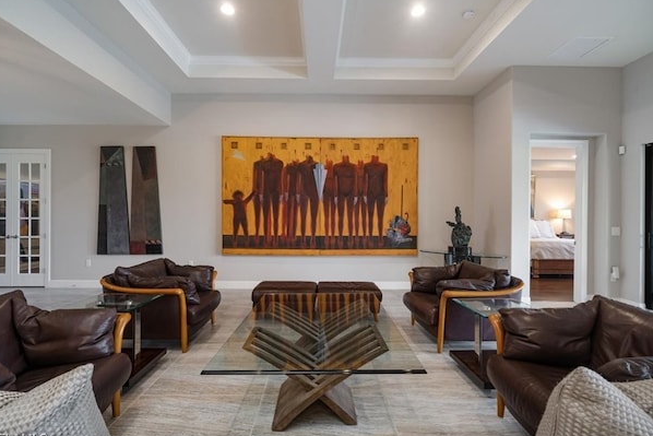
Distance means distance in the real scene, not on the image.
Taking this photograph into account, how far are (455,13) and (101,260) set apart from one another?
260 inches

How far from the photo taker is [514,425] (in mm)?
2117

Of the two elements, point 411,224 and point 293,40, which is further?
point 411,224

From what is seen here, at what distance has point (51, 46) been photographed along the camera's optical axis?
10.4 ft

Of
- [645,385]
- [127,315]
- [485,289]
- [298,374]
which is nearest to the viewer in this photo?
[645,385]

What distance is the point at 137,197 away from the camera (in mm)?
5781

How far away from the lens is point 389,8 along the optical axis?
12.7 feet

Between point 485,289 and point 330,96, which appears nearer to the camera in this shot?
point 485,289

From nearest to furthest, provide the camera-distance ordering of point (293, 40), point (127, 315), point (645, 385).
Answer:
1. point (645, 385)
2. point (127, 315)
3. point (293, 40)

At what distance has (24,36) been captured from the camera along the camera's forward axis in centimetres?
294

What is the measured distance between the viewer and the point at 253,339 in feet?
7.51

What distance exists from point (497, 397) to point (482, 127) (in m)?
4.57

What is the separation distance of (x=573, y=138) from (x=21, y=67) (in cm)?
714

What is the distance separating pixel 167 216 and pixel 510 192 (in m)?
5.50

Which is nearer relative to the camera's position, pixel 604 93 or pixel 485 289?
pixel 485 289

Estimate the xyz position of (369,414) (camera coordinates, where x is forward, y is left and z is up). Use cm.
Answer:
(220, -28, -130)

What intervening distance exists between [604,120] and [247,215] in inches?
221

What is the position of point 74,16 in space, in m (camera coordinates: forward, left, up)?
(3.42, 2.60, 2.07)

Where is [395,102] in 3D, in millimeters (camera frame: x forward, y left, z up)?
(5887, -1216, 2035)

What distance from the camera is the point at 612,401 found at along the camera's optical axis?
104 cm

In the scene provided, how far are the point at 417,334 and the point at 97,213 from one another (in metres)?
5.64

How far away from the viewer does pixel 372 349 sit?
211 cm

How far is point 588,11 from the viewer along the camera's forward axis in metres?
3.54
